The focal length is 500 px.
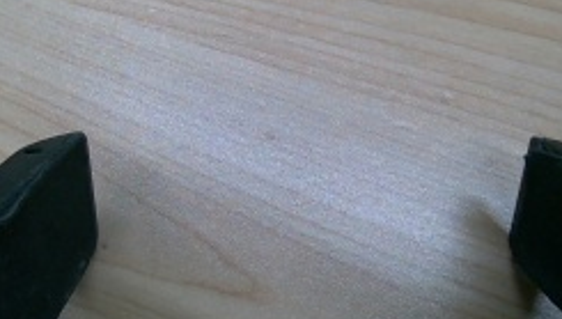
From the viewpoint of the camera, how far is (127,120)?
111 millimetres

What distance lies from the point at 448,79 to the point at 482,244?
0.129 ft

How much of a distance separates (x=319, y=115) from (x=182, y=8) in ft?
0.150

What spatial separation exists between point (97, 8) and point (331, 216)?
3.10 inches

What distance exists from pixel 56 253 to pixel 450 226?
0.244ft

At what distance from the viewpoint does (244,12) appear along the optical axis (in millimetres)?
125

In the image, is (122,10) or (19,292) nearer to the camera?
(19,292)

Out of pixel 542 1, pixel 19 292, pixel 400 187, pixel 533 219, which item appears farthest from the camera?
pixel 542 1

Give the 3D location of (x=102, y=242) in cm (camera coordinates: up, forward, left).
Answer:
(-1.7, 9.9, 3.6)

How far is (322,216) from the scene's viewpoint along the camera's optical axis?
0.339ft

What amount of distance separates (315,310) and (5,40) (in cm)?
9.7

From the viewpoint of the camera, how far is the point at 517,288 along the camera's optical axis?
0.099 metres

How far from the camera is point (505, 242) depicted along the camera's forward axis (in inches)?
4.04

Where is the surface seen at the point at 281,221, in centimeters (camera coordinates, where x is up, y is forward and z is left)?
(-1.3, 10.3, 0.0)

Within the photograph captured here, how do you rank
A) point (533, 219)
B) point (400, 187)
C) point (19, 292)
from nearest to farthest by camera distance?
1. point (19, 292)
2. point (533, 219)
3. point (400, 187)

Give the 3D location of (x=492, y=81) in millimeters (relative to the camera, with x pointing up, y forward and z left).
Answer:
(18, 119, -50)

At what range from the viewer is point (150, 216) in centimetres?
10.2

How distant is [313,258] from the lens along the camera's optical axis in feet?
0.327

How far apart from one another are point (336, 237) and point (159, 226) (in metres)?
0.036

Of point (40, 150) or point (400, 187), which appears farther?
point (400, 187)

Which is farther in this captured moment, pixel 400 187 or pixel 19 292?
pixel 400 187

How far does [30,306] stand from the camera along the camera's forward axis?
68 millimetres

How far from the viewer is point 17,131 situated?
109mm
